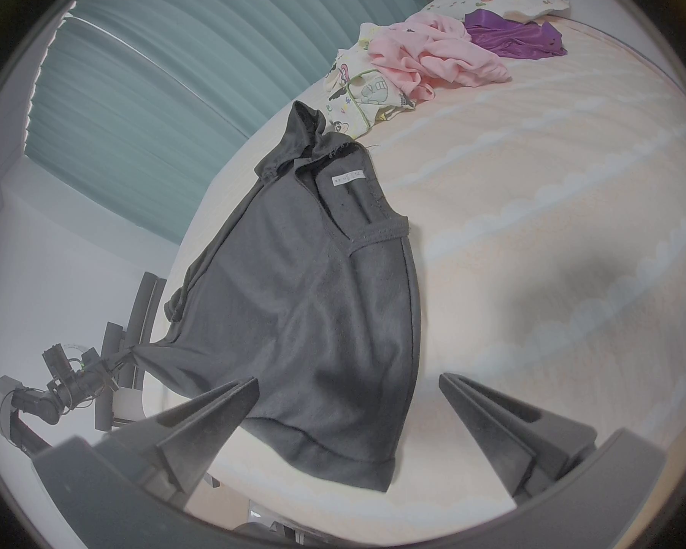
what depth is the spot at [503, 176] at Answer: 11.0 cm.
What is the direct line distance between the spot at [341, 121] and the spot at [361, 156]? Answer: 12.0 cm.
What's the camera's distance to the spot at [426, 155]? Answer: 15.8 cm.
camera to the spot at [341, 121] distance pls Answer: 25.9 cm.
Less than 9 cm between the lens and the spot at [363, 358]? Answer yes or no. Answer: No.
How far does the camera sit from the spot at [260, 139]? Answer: 69.9 cm.
